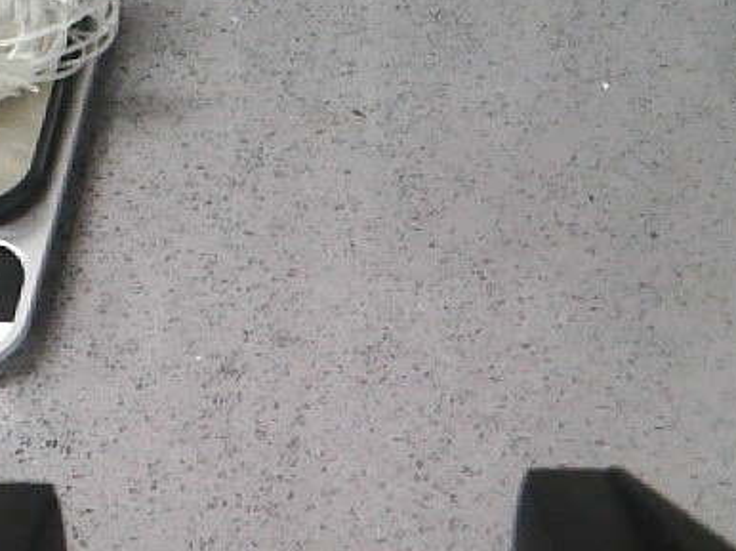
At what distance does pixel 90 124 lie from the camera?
385mm

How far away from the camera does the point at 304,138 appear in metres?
0.389

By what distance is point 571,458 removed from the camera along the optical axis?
316mm

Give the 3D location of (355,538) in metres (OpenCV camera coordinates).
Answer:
(-0.004, 0.082, 0.295)

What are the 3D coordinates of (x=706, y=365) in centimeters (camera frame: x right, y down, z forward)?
(11.6, 3.1, 34.1)

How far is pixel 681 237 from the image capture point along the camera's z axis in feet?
1.220

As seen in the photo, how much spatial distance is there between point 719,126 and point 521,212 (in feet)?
0.318

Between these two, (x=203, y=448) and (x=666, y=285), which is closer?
(x=203, y=448)

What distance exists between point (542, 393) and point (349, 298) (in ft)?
0.246

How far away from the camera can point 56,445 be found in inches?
11.97

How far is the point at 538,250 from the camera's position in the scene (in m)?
0.364

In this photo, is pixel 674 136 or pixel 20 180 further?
pixel 674 136

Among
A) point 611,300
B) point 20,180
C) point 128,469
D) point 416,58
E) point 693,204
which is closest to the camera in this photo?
point 128,469

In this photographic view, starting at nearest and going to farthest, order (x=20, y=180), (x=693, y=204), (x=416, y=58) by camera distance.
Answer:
1. (x=20, y=180)
2. (x=693, y=204)
3. (x=416, y=58)

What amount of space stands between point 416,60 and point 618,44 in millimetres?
90

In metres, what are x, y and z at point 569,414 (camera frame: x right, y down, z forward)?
(0.067, 0.047, 0.325)

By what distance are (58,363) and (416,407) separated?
12.6 cm

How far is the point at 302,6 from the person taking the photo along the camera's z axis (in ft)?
1.426

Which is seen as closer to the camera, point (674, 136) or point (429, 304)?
point (429, 304)

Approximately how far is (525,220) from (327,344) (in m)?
0.096

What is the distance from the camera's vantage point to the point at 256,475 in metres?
0.304

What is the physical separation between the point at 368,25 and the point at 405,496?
0.733 feet

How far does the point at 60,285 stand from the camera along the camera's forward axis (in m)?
0.339
